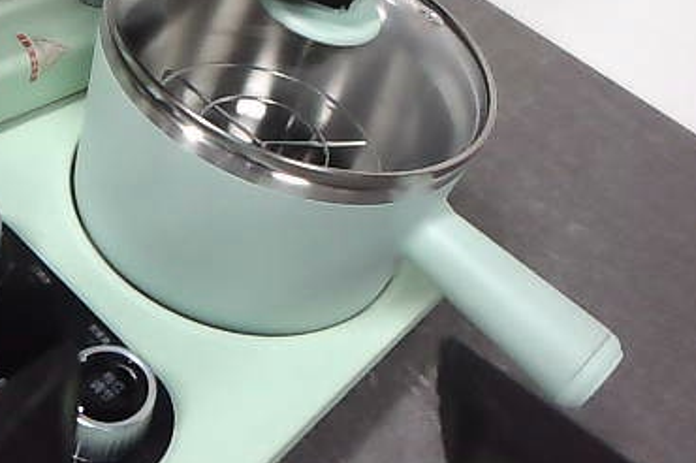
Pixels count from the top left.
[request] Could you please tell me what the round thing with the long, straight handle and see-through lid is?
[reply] It is a cooking pot.
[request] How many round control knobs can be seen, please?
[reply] There is one round control knob in view.
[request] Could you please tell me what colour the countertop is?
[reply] The countertop is dark grey.
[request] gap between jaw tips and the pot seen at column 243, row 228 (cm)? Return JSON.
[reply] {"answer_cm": 17.1}
